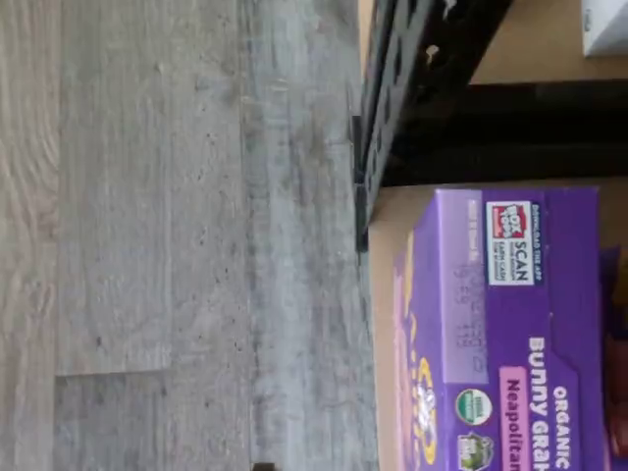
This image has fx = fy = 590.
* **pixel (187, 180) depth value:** 45.9 cm
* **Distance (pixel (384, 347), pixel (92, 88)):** 30.7 cm
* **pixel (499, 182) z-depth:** 36.8 cm
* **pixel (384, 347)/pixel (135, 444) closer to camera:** pixel (384, 347)
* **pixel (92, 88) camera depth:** 47.1 cm
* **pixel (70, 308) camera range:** 44.5 cm
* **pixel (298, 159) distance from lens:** 46.2 cm
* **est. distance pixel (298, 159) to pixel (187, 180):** 8.7 cm
